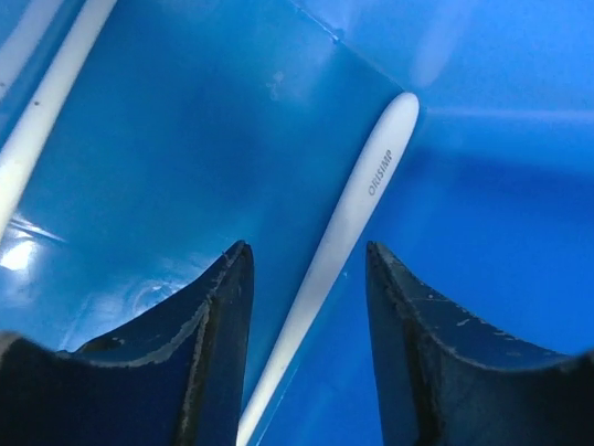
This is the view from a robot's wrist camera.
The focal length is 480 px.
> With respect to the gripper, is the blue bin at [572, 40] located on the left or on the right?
Should be right.
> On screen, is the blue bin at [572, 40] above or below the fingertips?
The blue bin at [572, 40] appears above the fingertips in the picture.
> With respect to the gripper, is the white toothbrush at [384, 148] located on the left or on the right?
Should be right.
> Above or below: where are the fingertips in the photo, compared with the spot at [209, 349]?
In the photo, the fingertips are above the spot at [209, 349].
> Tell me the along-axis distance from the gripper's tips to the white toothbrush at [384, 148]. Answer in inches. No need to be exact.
2 in forward.
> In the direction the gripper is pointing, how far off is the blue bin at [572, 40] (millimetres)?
Around 20 mm forward.
